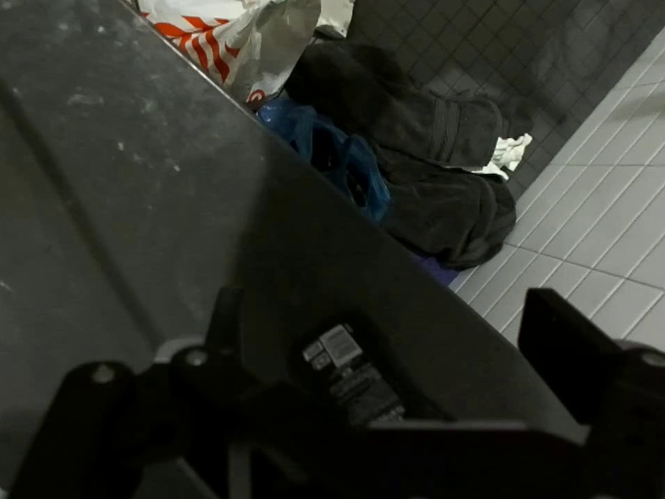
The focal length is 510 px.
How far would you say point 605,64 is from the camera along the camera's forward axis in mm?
1304

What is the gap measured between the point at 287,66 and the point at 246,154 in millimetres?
892

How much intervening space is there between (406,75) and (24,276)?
1.06 m

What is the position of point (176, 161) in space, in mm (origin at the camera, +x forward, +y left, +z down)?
(221, 70, -39)

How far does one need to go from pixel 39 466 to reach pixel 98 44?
7.20 inches

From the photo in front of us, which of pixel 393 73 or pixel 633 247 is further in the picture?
pixel 393 73

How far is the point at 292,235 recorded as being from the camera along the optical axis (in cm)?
23.8

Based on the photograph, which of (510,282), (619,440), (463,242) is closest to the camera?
(619,440)

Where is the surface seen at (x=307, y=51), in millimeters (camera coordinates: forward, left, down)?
(1117, 55, -435)

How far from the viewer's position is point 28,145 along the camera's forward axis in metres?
0.21

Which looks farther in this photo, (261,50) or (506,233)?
(506,233)

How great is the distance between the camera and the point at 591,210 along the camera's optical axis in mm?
1048

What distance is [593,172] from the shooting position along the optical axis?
1.13 meters

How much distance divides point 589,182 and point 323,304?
103.9cm

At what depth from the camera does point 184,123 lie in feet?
0.72

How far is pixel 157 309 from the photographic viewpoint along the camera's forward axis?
0.23m

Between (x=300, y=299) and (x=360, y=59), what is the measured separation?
3.278 ft

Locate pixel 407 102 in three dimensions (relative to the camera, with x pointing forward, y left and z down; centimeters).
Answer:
(112.1, -16.1, -32.0)

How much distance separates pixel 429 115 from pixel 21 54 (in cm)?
99.9

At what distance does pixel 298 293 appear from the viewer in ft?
0.80

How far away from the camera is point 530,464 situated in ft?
0.29

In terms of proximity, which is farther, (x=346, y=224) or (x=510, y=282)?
(x=510, y=282)

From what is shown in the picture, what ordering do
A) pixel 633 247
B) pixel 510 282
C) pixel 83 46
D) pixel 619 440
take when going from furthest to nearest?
pixel 510 282 > pixel 633 247 > pixel 83 46 > pixel 619 440
